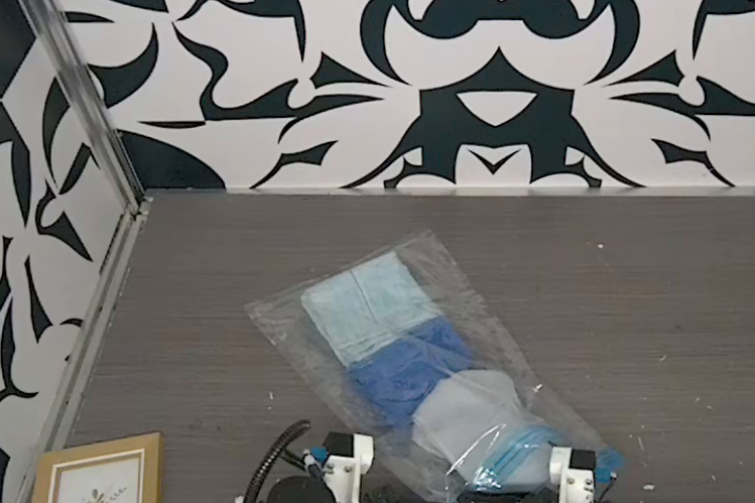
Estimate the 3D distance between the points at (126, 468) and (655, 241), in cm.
81.0
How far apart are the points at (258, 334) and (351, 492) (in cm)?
37.3
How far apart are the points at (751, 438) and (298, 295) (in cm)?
62.9
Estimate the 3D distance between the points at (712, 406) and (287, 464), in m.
0.555
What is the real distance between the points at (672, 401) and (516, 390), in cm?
21.5
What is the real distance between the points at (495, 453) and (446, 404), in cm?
12.8
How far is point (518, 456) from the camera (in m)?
0.788
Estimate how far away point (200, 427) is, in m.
0.968
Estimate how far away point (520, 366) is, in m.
1.019
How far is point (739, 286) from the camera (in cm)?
112.2
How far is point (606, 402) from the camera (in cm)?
99.6
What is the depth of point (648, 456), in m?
0.952
